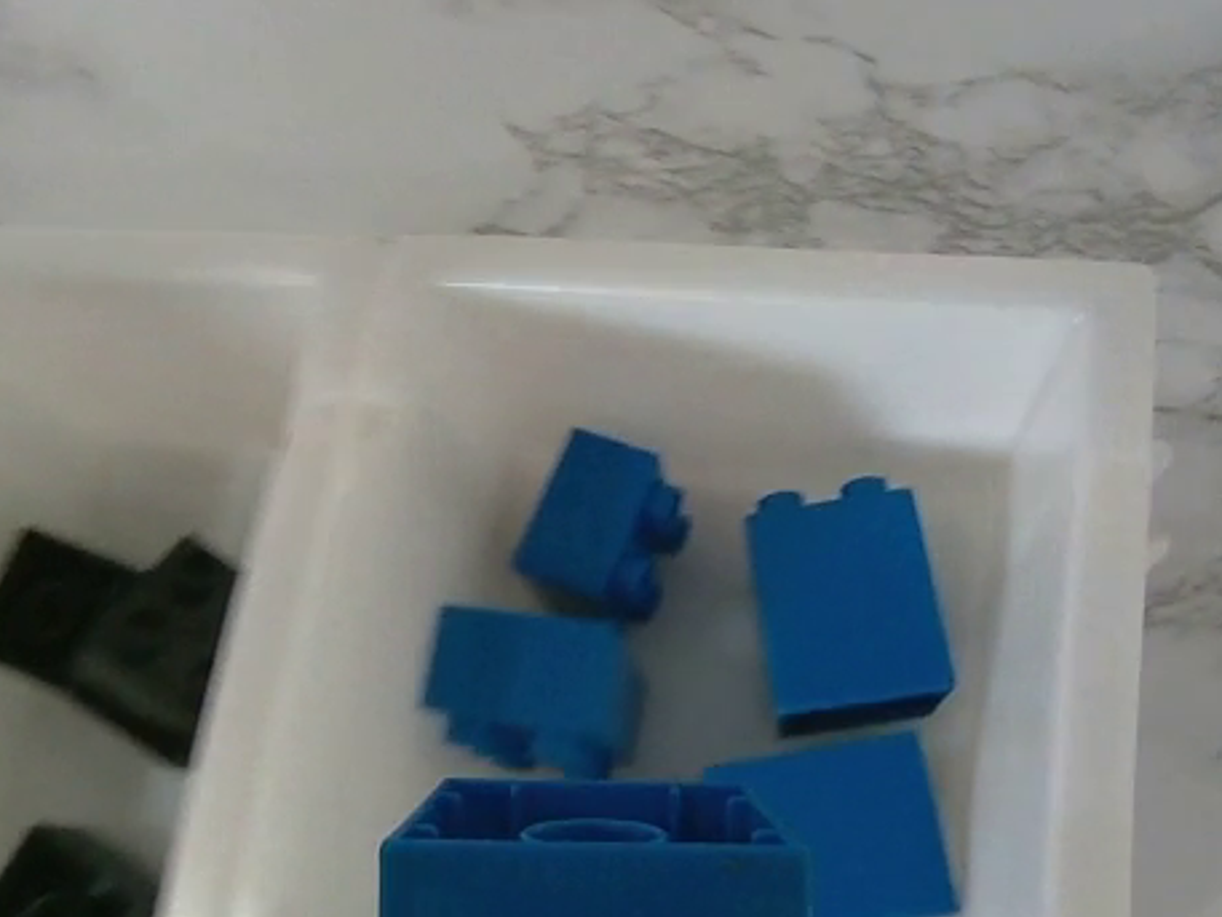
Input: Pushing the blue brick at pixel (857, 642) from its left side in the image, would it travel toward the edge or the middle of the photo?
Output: The edge
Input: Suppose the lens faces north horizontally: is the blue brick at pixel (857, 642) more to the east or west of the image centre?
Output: East
